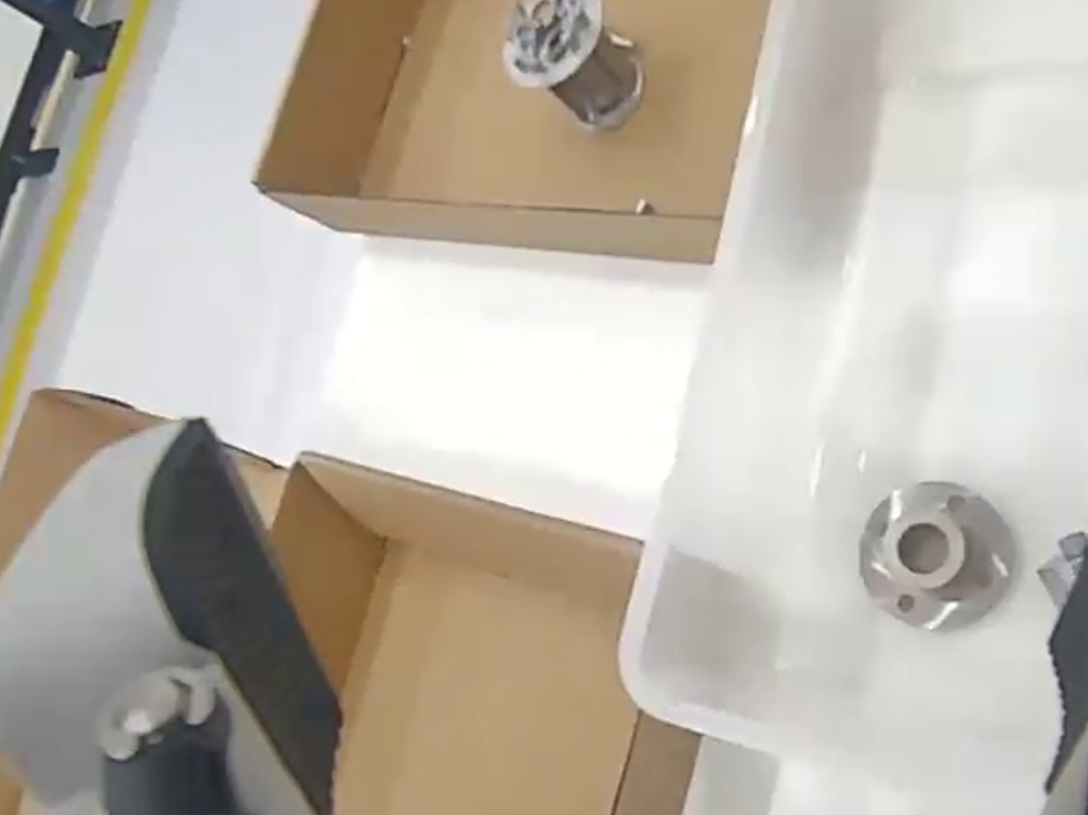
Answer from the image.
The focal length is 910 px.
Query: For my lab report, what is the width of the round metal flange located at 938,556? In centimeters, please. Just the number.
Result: 5.6
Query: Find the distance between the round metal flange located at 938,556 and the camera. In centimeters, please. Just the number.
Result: 32.9
